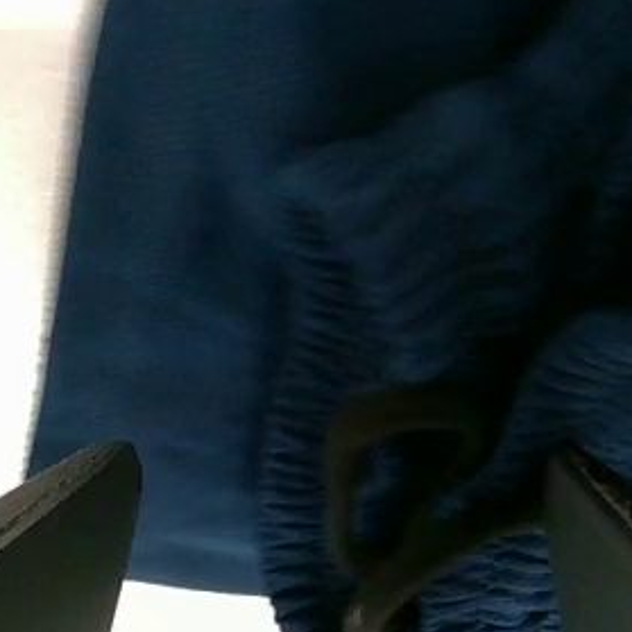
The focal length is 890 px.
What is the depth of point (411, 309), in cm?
13.9
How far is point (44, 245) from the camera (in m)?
0.162
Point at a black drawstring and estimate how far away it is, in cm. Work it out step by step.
Pixel: (433, 542)
Opposite edges: (333, 421), (447, 570)
Apparent size = √((447 - 333)² + (570 - 421)²) = 188 px
True size ≈ 3.4 cm
Depth = focal length × true size / apparent size = 890 × 3.4 / 188 = 16.1 cm
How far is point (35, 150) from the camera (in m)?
0.146
